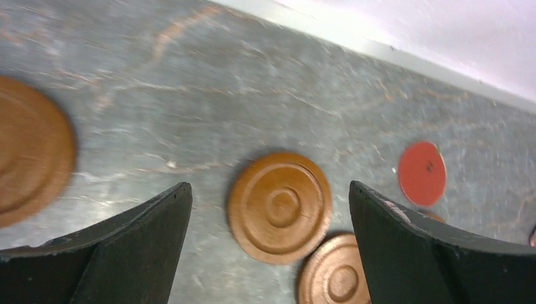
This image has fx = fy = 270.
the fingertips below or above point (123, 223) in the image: above
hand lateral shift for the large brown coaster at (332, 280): right by 66 mm
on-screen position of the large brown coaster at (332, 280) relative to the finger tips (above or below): below
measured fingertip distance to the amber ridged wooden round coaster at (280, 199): 125 mm
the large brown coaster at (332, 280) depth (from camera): 294 mm
